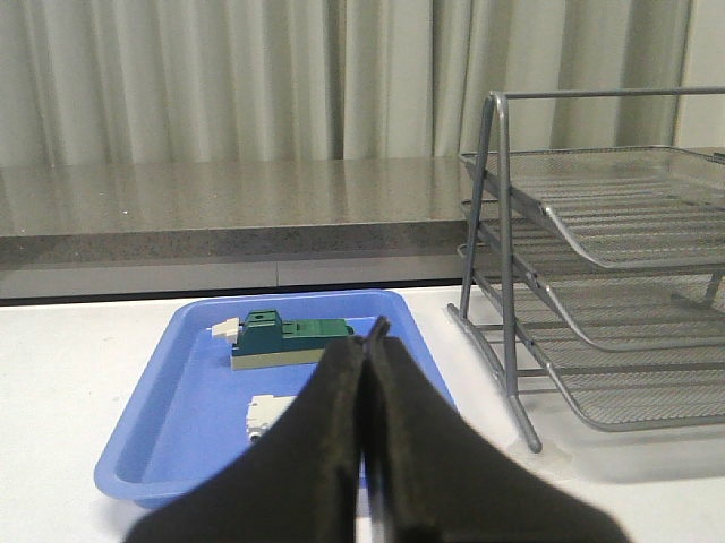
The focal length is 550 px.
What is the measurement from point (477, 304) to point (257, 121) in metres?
0.696

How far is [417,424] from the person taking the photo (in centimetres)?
8.3

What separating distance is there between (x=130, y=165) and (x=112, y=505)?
37.35 inches

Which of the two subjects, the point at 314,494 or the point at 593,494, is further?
the point at 593,494

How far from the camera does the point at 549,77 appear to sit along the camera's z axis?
111.7cm

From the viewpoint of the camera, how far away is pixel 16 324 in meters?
0.677

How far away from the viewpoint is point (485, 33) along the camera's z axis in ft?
3.586

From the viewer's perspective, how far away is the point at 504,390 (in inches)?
19.41

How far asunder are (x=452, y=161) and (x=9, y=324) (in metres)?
0.825

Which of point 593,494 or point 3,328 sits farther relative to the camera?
point 3,328

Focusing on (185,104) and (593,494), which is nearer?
(593,494)

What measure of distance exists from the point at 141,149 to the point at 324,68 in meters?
0.426

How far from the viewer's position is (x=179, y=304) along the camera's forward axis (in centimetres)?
72.0

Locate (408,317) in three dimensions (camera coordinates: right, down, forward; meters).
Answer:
(0.050, 0.079, 0.609)

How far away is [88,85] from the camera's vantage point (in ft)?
3.739

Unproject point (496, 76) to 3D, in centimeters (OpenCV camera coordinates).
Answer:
(27.2, -34.5, 113.6)

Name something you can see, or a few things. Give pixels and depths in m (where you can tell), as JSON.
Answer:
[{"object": "green block", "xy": [282, 337], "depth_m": 0.551}, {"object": "rack", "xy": [612, 283]}]

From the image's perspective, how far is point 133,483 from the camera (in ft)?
1.189
